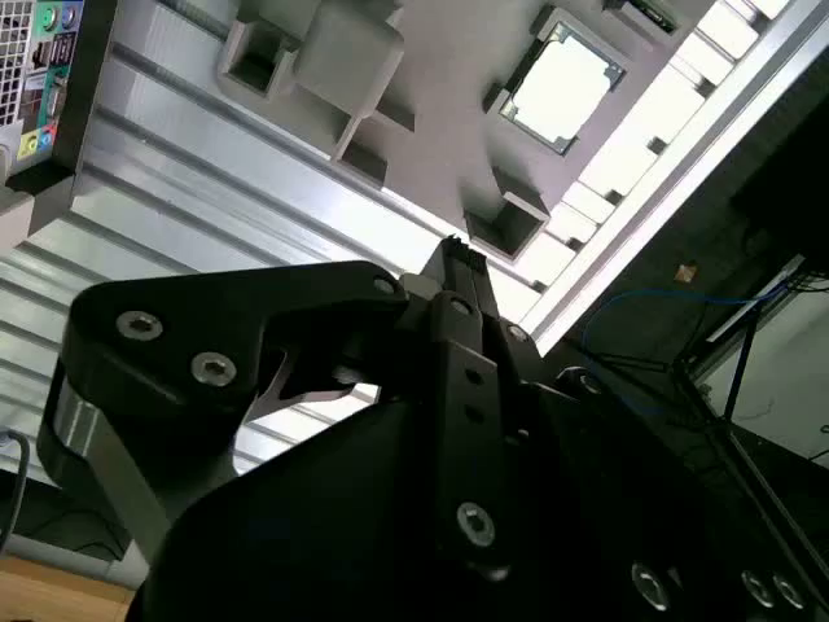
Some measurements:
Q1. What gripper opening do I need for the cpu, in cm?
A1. ~4.4 cm

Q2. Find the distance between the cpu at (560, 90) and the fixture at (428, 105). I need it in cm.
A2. ~7.4 cm

